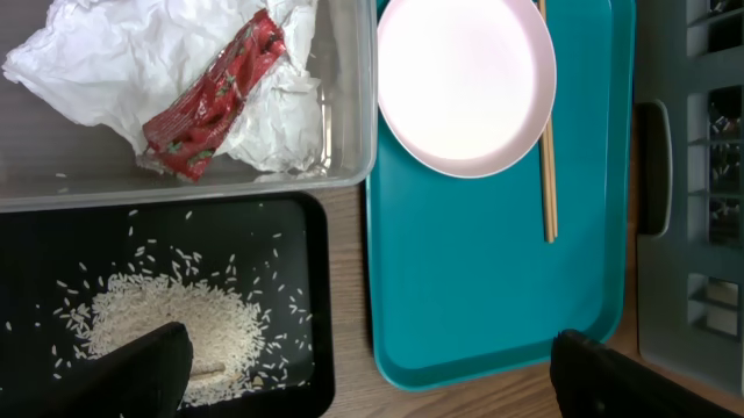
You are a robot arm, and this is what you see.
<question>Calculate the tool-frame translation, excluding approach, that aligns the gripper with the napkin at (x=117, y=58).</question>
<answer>left: 17.4 centimetres / up: 5.3 centimetres</answer>
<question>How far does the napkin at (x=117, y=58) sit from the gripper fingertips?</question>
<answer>27.3 centimetres</answer>
